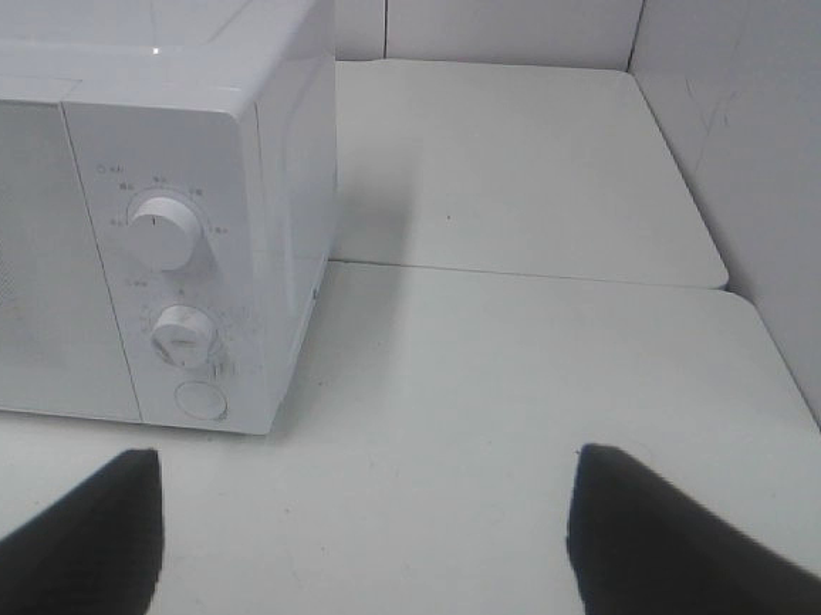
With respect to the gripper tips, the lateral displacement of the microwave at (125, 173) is 5 inches left.
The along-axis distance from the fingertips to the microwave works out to 11 inches.
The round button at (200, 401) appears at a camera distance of 19 inches.
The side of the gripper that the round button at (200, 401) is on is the left.
